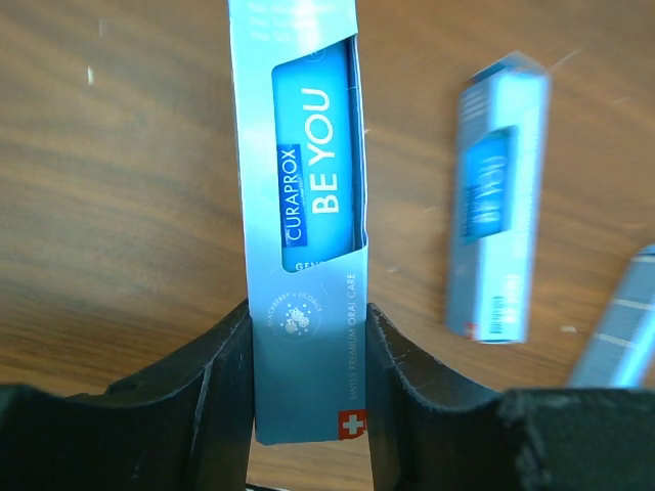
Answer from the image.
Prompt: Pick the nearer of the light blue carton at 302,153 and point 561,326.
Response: the light blue carton at 302,153

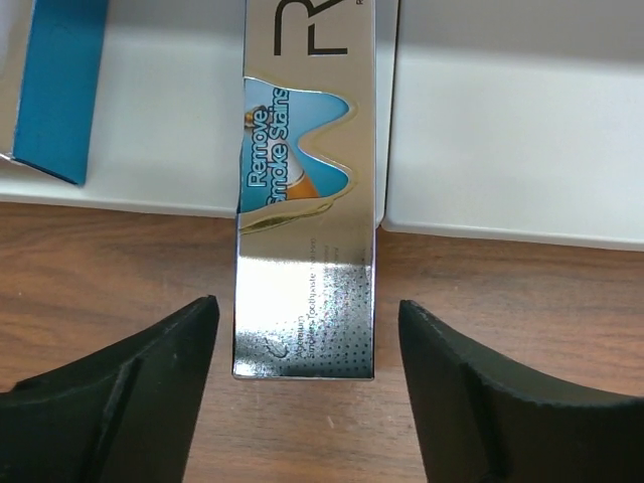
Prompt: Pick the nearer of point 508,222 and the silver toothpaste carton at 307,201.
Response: the silver toothpaste carton at 307,201

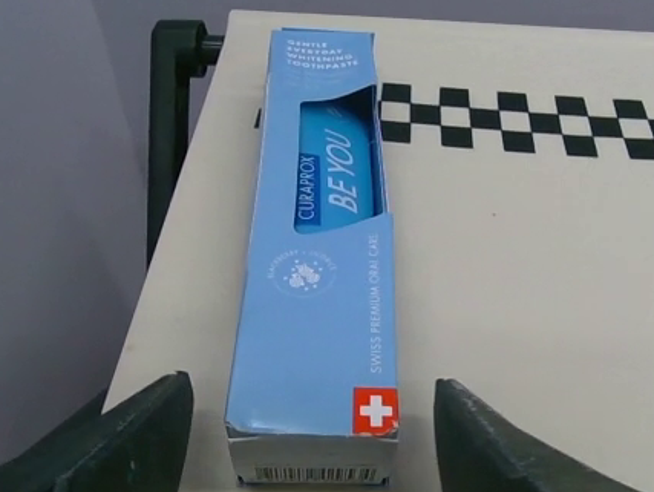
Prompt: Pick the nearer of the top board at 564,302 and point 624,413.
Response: point 624,413

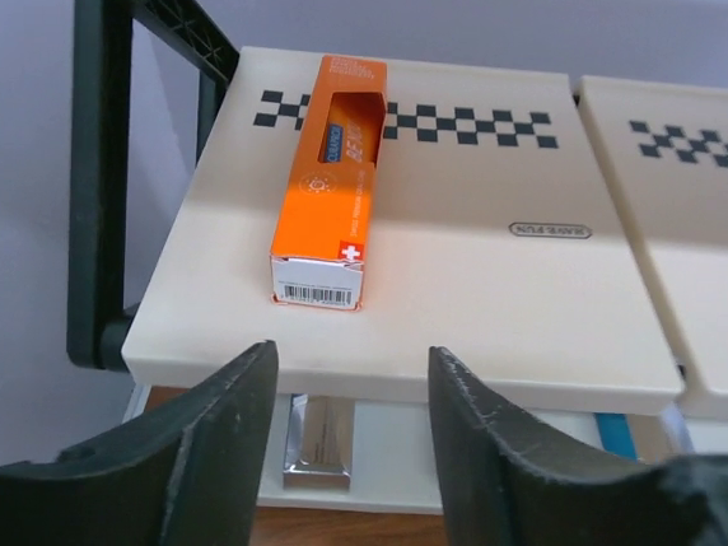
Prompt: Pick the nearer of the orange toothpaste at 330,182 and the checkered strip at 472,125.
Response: the orange toothpaste

